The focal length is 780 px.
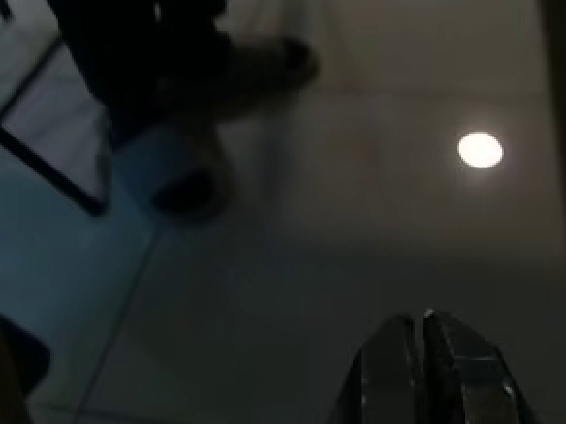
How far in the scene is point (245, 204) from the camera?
108.2 cm

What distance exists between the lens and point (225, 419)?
35.14 inches

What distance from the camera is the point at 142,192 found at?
42.95 inches

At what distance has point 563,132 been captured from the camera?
362mm

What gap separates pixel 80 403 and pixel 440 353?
3.042ft

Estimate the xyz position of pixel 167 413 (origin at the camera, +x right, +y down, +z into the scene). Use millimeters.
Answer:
(-130, 231, 913)

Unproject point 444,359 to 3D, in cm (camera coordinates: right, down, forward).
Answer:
(1.7, 1.5, 7.9)

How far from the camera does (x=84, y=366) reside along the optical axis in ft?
3.21

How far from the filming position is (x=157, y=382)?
3.092 ft

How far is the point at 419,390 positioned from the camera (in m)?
0.08

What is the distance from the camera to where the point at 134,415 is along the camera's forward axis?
0.92 meters

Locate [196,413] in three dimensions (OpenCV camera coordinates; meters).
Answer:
(-0.096, 0.229, 0.904)

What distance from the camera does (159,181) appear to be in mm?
1083
